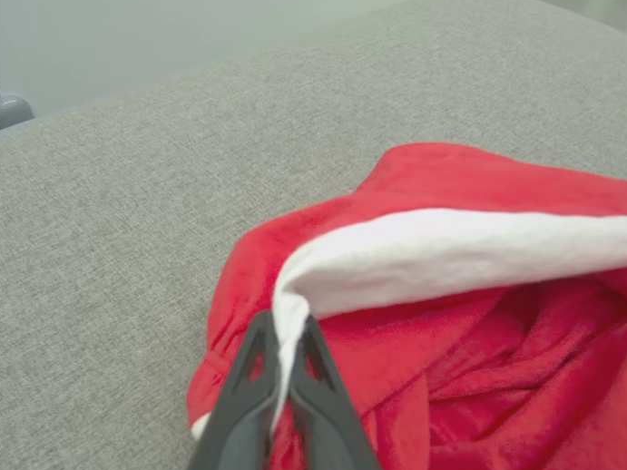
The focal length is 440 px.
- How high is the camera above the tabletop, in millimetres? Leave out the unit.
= 141
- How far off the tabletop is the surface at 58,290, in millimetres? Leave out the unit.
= 0
